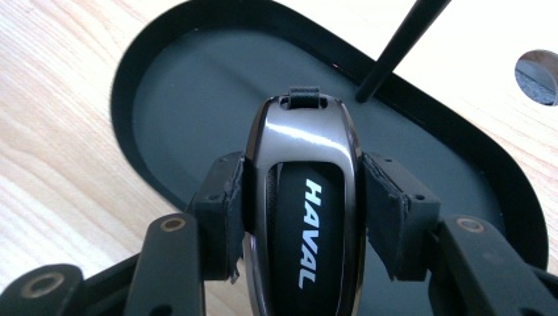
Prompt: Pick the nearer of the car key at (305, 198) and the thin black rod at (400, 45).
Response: the car key

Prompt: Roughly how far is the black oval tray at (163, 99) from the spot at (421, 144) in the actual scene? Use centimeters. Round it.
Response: approximately 20 cm

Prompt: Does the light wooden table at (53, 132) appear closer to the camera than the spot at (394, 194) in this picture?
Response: no

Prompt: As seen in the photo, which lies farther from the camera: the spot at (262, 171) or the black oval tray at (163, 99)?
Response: the black oval tray at (163, 99)

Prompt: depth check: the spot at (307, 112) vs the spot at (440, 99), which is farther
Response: the spot at (440, 99)

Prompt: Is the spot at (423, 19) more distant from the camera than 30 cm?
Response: no

